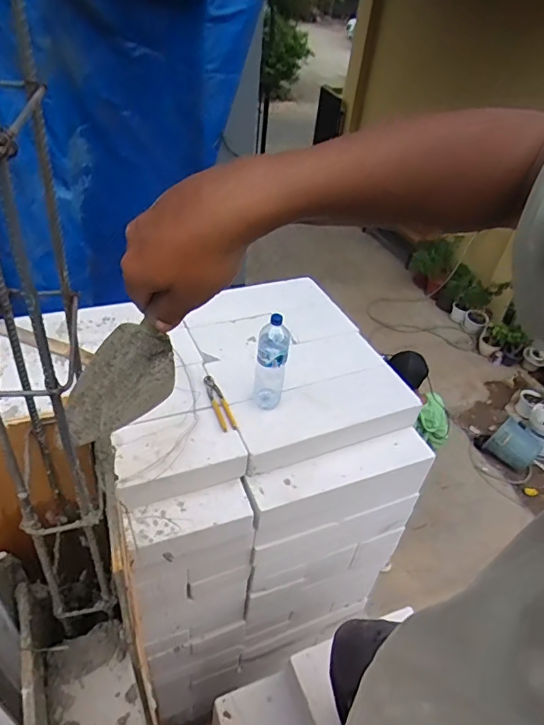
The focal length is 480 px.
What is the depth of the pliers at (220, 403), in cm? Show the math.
Opposite edges: (209, 374), (232, 429)
Physical size across the line of sight ≈ 17.2 cm
Size in pixels = sqrt((232 - 209)^2 + (429 - 374)^2) = 60 px
Distance from the camera = focal length * physical size / size in pixels = 480 * 17.2 / 60 = 137.6 cm
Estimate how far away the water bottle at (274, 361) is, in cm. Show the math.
Opposite edges: (279, 313), (262, 409)
Physical size across the line of sight ≈ 27.2 cm
Size in pixels = sqrt((279 - 262)^2 + (409 - 313)^2) = 97 px
Distance from the camera = focal length * physical size / size in pixels = 480 * 27.2 / 97 = 134.6 cm
